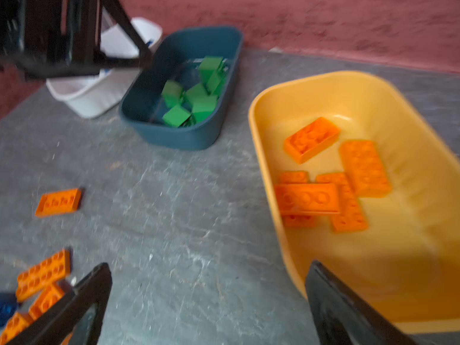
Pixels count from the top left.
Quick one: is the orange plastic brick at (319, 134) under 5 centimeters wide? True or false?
True
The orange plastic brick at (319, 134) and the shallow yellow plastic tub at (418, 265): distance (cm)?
Somewhere around 15.5 centimeters.
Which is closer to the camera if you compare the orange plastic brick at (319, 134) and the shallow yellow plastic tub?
The shallow yellow plastic tub.
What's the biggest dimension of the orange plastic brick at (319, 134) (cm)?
close to 7.1 centimeters
